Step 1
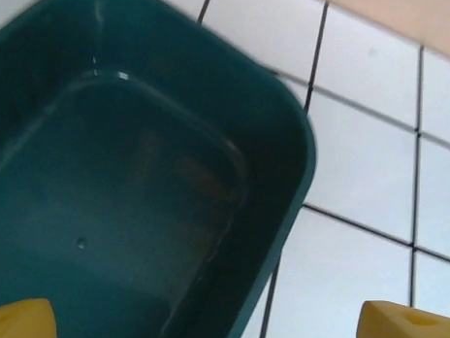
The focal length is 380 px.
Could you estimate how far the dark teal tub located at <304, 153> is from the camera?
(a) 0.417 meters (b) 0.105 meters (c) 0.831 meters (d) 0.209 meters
d
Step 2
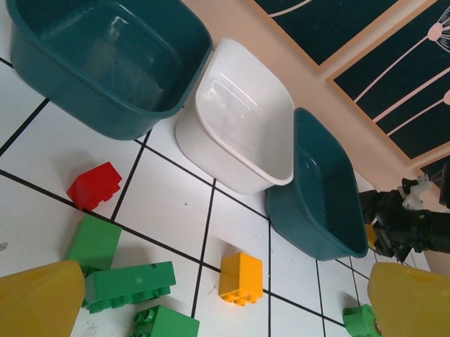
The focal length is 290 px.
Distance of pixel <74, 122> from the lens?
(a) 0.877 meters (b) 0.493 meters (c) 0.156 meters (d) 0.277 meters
d
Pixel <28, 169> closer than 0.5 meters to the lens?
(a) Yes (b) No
a
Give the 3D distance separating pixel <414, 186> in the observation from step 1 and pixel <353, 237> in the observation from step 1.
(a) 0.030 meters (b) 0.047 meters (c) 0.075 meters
c
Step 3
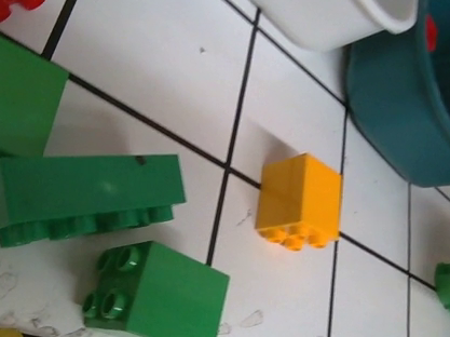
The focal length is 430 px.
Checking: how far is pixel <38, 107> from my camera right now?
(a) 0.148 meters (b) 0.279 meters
a
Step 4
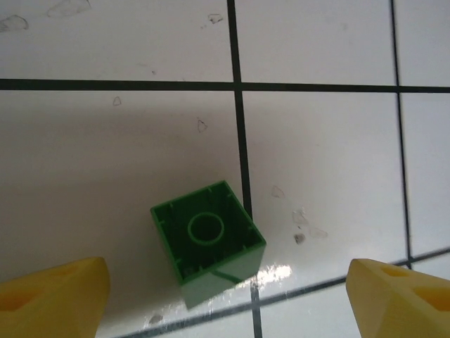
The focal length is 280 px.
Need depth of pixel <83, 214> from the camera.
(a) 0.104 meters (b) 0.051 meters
a
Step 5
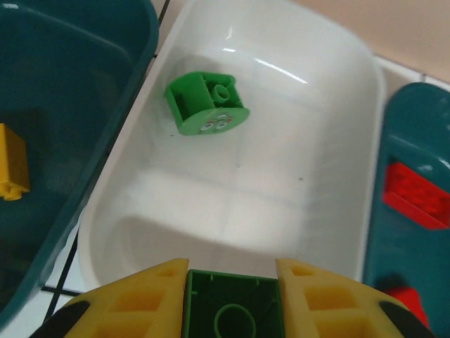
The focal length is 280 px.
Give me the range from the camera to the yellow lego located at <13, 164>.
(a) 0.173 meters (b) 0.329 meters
a
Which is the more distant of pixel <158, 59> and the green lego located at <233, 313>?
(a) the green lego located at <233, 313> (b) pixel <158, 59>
b
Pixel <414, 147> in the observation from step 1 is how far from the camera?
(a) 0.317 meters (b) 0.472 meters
a
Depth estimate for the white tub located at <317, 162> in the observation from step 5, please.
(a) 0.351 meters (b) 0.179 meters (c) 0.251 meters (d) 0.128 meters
c
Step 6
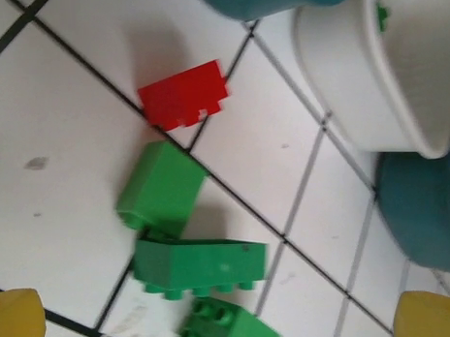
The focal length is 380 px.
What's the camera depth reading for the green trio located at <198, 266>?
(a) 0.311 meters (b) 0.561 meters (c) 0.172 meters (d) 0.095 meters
c
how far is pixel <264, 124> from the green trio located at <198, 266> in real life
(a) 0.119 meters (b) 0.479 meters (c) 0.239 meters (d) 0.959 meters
a
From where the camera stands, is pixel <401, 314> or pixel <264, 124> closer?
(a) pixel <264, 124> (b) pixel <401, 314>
b
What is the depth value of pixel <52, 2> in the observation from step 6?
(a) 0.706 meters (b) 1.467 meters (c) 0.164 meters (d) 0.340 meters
c
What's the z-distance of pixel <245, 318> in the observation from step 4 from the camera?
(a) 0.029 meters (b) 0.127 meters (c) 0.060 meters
b
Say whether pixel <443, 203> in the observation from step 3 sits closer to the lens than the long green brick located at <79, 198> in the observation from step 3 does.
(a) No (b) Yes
a
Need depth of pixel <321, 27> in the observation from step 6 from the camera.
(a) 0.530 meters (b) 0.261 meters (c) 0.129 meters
b
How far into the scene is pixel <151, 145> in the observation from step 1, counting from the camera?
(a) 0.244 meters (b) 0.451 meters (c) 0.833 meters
a
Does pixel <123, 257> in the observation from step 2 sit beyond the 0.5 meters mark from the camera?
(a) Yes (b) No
b
